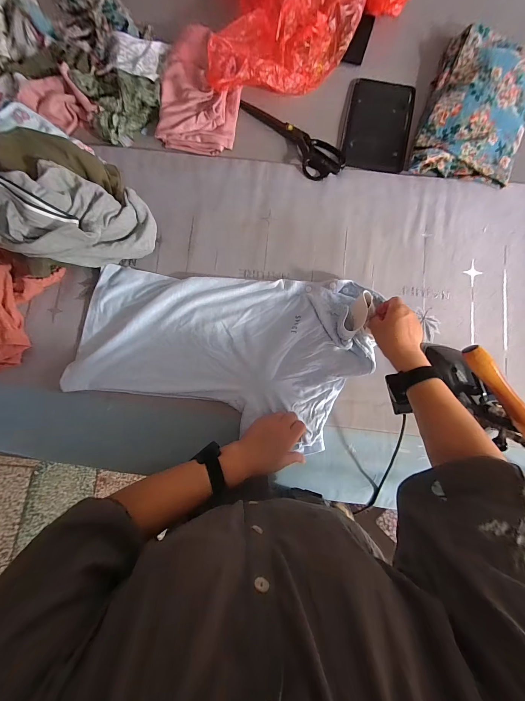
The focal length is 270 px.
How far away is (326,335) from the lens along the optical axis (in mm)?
533

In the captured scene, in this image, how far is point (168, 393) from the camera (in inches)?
21.95

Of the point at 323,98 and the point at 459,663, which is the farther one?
the point at 323,98

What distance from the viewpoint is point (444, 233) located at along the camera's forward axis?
571 mm

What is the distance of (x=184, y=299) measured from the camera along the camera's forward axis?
1.821ft

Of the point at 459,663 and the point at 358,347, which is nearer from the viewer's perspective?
the point at 459,663

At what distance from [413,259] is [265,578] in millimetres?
609

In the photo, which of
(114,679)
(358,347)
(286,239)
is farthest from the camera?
(286,239)

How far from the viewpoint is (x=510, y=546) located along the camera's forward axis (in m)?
0.245

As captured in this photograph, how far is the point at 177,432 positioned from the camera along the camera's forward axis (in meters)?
0.544

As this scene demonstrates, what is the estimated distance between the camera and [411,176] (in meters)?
0.590

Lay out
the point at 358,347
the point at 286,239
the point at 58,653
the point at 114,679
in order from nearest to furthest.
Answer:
the point at 114,679 < the point at 58,653 < the point at 358,347 < the point at 286,239

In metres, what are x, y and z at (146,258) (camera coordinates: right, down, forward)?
(-0.253, -0.200, 0.582)

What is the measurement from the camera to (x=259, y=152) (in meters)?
0.613

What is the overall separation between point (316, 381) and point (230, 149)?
55.8cm

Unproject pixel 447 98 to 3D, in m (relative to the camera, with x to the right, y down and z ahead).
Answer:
(0.395, -0.537, 0.570)

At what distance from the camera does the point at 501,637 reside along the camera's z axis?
19.6cm

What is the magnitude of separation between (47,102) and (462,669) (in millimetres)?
1105

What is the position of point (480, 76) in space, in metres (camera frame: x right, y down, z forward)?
(0.468, -0.588, 0.574)

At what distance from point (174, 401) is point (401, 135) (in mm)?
786

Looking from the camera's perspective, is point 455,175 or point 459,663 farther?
point 455,175

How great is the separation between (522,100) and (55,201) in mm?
989

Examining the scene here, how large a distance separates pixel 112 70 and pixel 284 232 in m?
0.551
